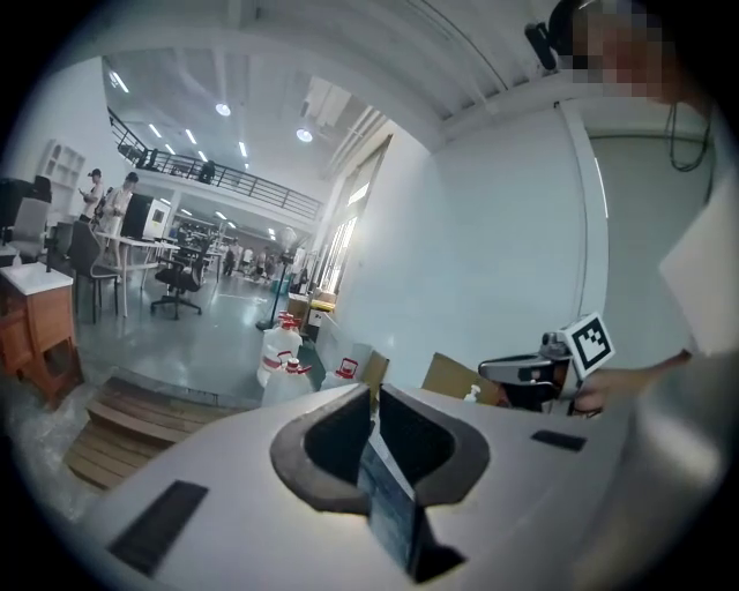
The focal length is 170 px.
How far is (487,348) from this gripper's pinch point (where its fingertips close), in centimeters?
85.3

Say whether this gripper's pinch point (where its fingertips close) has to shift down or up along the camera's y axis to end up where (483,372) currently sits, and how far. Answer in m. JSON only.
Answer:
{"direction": "down", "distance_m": 0.069}

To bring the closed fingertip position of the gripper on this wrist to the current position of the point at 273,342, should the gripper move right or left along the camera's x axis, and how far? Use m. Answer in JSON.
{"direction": "left", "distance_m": 0.748}

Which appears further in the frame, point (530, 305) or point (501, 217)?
point (501, 217)

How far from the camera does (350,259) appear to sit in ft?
8.041

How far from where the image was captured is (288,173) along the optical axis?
530.8 centimetres

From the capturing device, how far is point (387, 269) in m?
1.609

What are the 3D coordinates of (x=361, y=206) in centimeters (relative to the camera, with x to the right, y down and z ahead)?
(-18.8, -183.1, 337.2)

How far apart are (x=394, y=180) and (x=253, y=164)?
610.0 cm

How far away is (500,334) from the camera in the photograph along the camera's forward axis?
0.695m

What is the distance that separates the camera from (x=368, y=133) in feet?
11.580

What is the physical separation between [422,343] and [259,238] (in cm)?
687.3

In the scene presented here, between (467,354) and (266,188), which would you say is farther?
(266,188)

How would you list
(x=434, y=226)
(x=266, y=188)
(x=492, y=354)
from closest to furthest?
1. (x=492, y=354)
2. (x=434, y=226)
3. (x=266, y=188)

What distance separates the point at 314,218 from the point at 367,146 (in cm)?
328.3

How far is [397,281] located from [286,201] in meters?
6.339

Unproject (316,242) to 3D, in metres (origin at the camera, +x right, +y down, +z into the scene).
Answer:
(-1.765, -1.690, 5.438)

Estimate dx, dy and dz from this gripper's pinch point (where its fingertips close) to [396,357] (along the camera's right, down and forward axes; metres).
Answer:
(0.179, 0.408, 1.126)

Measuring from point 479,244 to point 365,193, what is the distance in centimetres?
329.2

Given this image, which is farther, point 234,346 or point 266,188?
point 266,188

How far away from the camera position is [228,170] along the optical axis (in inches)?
172.28

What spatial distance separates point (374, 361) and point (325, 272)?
338.5cm

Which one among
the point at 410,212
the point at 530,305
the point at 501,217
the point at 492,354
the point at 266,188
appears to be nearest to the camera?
the point at 530,305

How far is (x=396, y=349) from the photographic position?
1.257m

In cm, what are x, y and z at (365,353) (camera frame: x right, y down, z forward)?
(-4.7, 49.4, 141.0)

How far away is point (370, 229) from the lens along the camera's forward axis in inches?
84.63

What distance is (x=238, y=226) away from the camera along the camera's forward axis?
538.1cm
